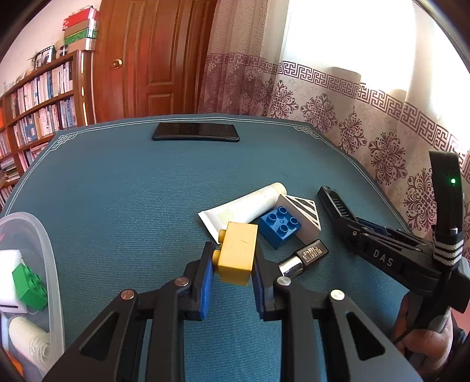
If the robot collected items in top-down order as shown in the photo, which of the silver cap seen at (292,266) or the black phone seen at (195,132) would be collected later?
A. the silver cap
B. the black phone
A
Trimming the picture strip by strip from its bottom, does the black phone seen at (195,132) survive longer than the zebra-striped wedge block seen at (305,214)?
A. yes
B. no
A
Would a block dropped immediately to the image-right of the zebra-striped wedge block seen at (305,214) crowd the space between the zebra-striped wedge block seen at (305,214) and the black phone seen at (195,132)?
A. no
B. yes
A
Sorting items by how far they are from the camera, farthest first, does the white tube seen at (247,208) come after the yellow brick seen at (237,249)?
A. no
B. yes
A
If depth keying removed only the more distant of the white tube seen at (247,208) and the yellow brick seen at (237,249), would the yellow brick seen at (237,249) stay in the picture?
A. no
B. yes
B
